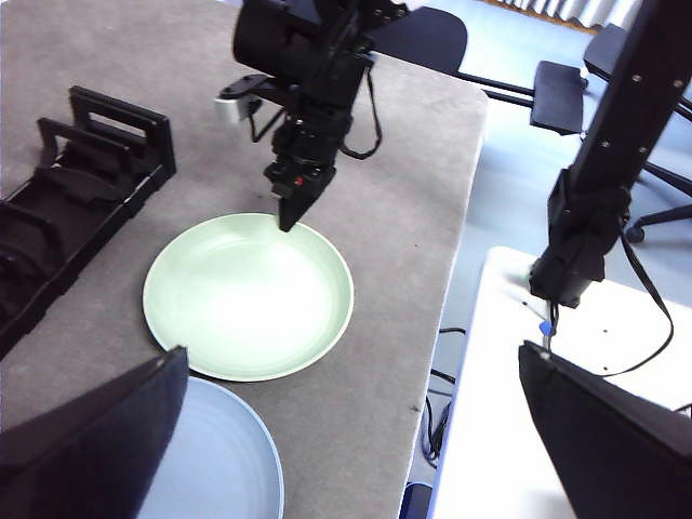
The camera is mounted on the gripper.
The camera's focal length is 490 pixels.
how far forward along the approach axis is the green plate located at [253, 296] relative to the finger tips
a: 0.857 m b: 0.544 m c: 1.351 m d: 0.345 m
Answer: d: 0.345 m
Does the green plate located at [253, 296] appear on the right-hand side relative to the gripper?
a: No b: Yes
Answer: a: No
